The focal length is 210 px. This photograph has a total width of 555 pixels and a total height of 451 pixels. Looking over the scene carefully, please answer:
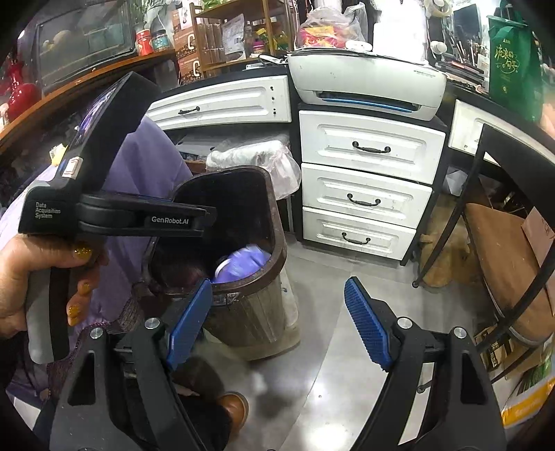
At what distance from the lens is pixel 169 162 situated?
0.377 meters

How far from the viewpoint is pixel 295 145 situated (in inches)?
25.54

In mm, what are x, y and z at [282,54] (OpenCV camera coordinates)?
(17, -638, 617)

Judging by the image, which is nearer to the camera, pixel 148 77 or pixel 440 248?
pixel 440 248

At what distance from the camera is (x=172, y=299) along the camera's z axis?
22.6cm

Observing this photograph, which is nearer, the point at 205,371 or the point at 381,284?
the point at 205,371

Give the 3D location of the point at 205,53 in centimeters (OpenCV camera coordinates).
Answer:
(-34.3, -80.1, 72.0)

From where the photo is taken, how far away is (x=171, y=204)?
4.79 inches

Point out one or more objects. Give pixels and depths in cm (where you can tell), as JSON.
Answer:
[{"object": "black-framed stool", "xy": [499, 243]}, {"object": "brown shoe", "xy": [236, 405], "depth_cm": 43.4}, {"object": "bag", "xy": [243, 263]}]

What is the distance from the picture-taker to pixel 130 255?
244 mm

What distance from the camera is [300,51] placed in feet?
1.329

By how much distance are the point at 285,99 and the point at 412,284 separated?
81.8cm

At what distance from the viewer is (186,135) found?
0.999 m

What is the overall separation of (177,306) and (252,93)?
635mm

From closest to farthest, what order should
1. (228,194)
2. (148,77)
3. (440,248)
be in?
(228,194)
(440,248)
(148,77)

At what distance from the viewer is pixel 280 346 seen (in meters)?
0.556

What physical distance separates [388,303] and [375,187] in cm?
43.8

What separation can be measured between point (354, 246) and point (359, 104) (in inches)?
20.53
